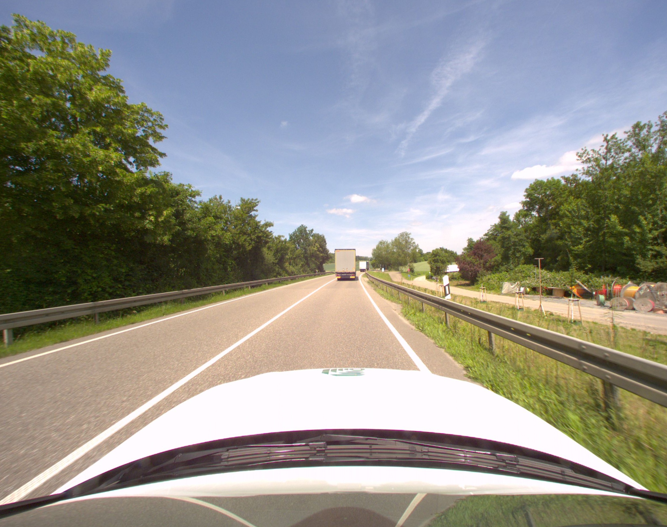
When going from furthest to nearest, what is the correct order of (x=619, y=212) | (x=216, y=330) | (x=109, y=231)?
1. (x=619, y=212)
2. (x=109, y=231)
3. (x=216, y=330)

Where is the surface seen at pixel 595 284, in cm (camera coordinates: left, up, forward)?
(-3102, -247, 3059)

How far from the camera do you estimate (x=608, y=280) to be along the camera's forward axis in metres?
30.0

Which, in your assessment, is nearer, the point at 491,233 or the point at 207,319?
the point at 207,319

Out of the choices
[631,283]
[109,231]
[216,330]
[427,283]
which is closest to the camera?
[216,330]

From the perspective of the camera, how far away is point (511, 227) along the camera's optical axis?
1890 inches

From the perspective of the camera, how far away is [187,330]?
7.05 meters

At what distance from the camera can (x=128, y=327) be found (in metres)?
7.49

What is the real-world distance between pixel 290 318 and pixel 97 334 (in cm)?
486

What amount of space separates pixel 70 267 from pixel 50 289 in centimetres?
112

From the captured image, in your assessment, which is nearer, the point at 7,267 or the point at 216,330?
the point at 216,330

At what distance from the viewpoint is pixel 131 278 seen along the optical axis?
12422 millimetres

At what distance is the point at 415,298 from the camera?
945cm

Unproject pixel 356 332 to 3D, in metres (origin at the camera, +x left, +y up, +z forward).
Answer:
(-0.54, -1.62, 6.21)

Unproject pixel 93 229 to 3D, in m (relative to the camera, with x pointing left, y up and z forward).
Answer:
(8.85, 1.23, 9.99)

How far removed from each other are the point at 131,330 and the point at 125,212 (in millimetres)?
6309

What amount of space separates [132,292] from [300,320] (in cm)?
857

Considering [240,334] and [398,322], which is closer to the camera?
[240,334]

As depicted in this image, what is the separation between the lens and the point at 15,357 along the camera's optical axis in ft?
16.5

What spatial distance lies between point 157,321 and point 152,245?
24.8ft

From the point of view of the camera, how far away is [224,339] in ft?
19.6

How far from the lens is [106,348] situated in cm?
545

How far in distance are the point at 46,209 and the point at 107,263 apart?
3.77m
